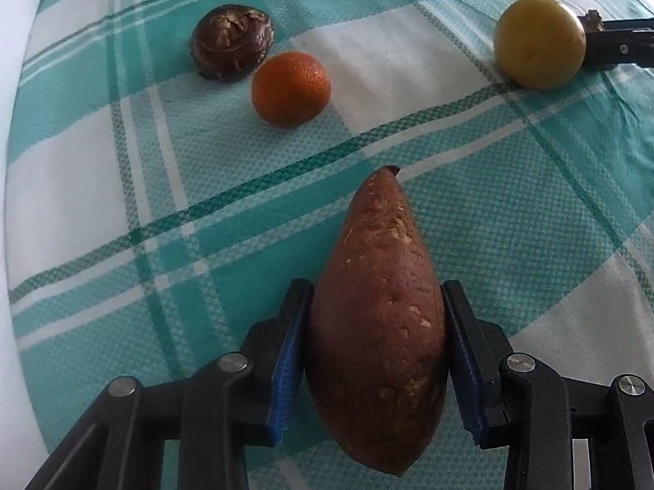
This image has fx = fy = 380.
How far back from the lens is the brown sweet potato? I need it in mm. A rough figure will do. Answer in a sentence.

The z-distance from the camera to the brown sweet potato is 87 millimetres.

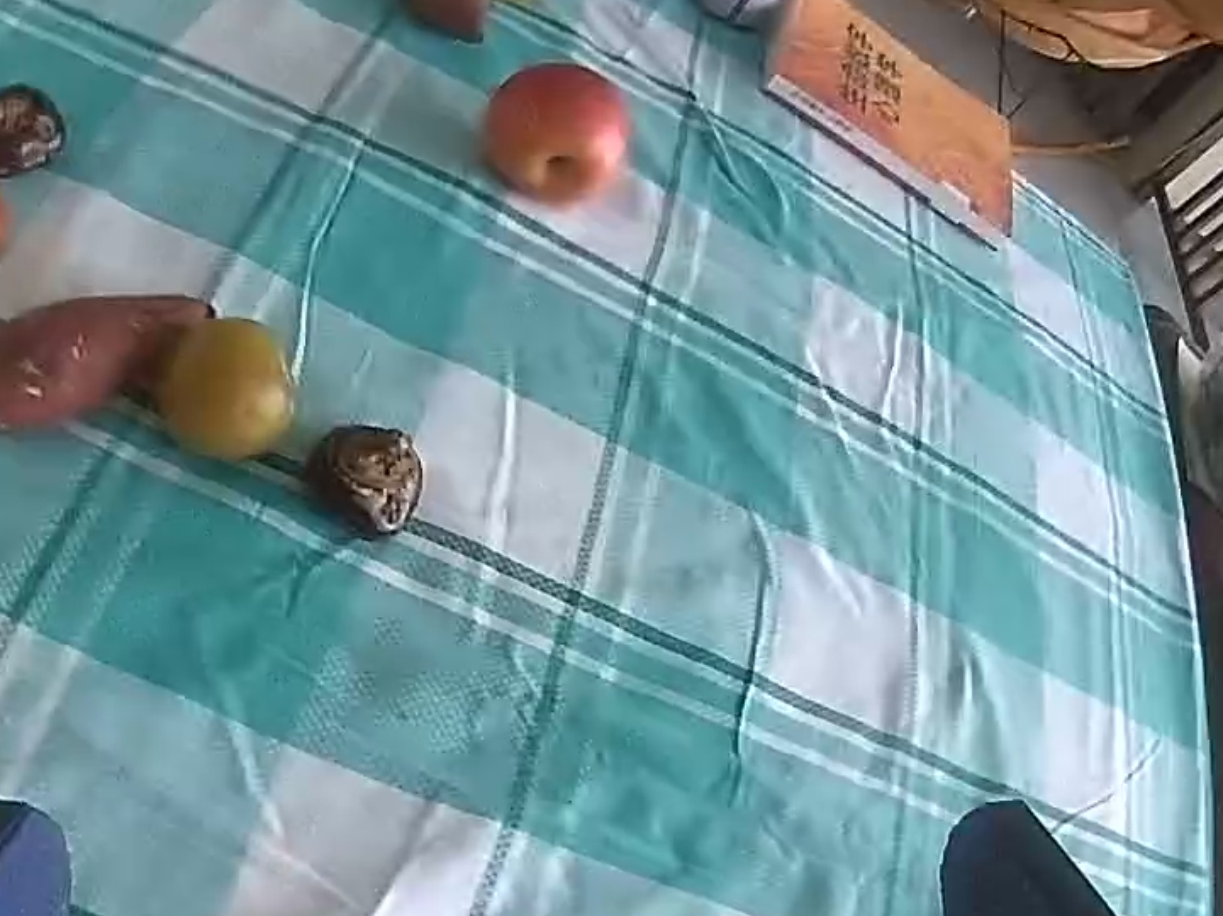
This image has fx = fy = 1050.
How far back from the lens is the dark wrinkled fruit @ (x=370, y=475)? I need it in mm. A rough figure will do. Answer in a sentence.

The z-distance from the camera to the dark wrinkled fruit @ (x=370, y=475) is 356 millimetres.

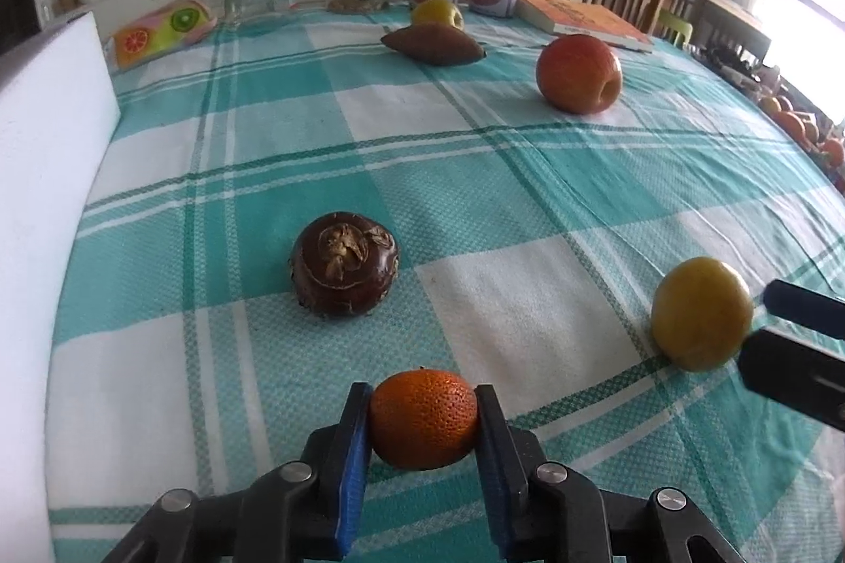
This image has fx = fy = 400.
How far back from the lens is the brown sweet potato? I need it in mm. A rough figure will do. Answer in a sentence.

The z-distance from the camera to the brown sweet potato is 292 millimetres.

